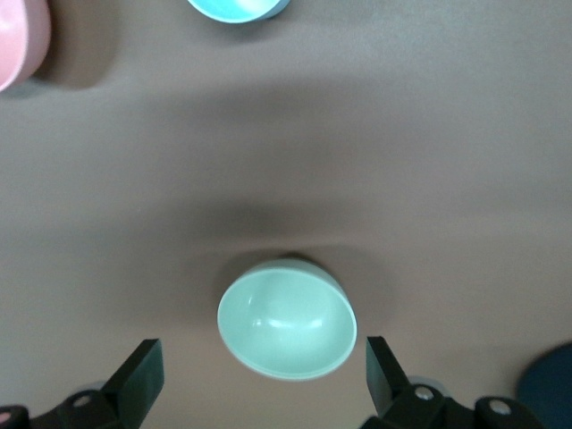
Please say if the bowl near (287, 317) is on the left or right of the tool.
Right for the bowl near (287, 317).

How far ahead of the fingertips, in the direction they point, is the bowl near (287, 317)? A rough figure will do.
Roughly 211mm.

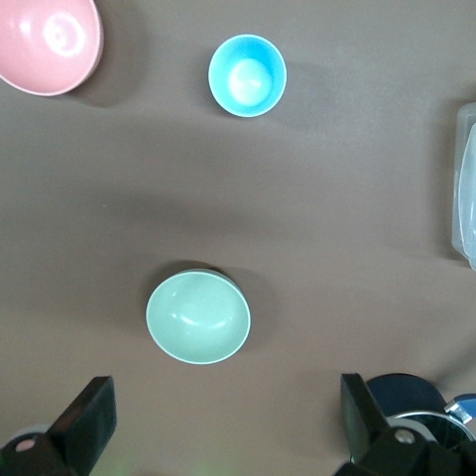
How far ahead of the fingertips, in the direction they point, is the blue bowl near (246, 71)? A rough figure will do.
Roughly 308mm.

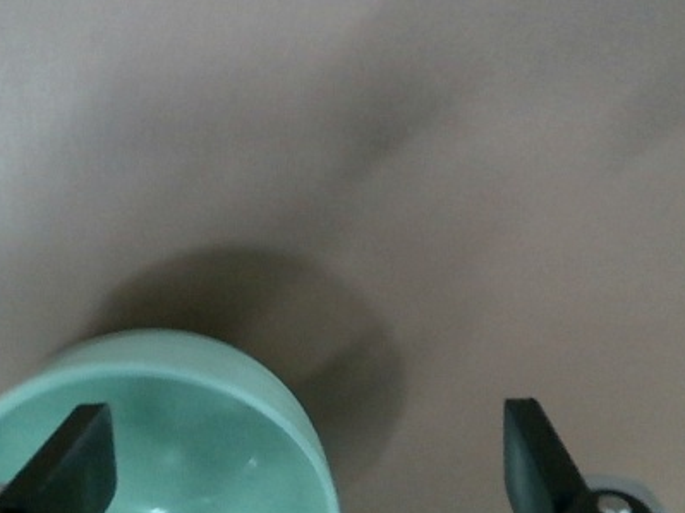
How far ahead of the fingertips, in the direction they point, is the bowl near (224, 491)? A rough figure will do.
Roughly 98mm.

